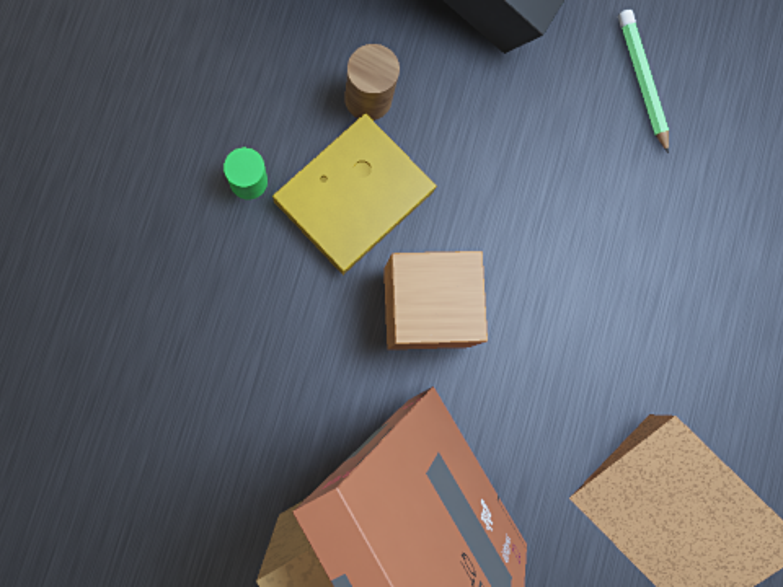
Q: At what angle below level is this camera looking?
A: 80°
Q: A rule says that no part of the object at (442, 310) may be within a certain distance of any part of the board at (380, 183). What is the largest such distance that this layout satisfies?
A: 14 mm
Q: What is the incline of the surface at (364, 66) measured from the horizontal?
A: 0°
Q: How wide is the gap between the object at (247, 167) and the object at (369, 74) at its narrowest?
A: 67 mm
